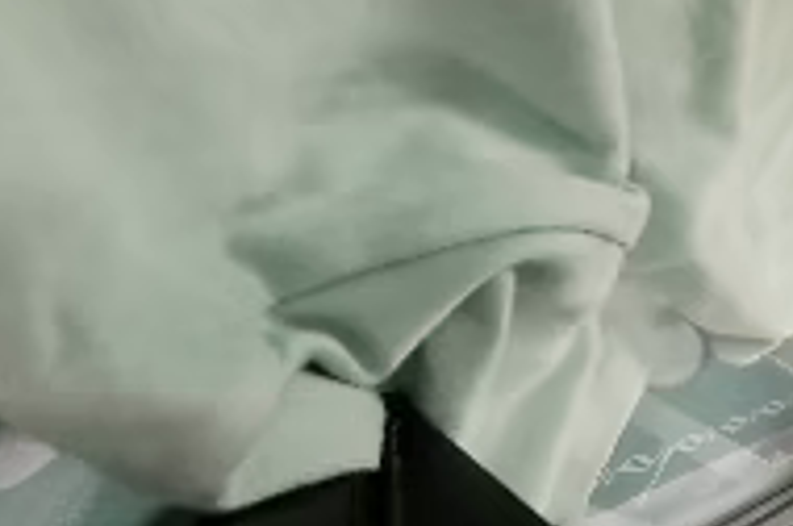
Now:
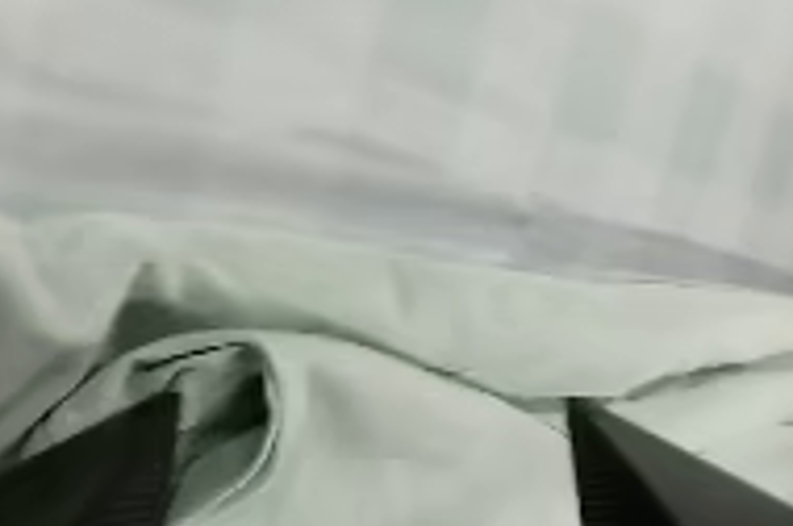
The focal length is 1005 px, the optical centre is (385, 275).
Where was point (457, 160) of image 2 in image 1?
out of view
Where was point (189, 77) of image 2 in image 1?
out of view
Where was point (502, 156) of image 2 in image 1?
out of view
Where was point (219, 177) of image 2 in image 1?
out of view
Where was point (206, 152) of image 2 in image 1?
out of view
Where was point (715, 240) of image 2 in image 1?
out of view
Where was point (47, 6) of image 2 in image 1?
out of view
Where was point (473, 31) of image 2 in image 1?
out of view
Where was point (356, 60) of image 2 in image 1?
out of view
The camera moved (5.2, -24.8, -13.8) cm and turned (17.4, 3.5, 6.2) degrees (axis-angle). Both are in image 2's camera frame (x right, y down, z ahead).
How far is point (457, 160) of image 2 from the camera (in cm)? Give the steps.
Match in image 1: out of view, so can't triangulate
Estimated depth ≈ 25.6 cm
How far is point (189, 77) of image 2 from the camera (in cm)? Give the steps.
Match in image 1: out of view, so can't triangulate
Estimated depth ≈ 19.1 cm
